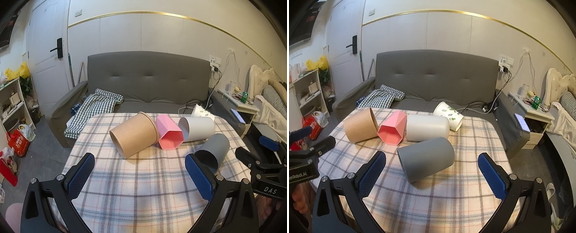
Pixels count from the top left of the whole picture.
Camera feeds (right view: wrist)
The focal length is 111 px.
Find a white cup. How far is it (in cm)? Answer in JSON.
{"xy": [426, 128], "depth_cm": 25.5}
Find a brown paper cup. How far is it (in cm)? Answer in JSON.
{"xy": [360, 125], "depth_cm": 23.5}
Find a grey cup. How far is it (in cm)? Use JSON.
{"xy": [426, 159], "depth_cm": 17.9}
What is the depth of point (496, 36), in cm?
65.2
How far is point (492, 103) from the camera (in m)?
0.853
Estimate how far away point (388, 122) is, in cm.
25.6
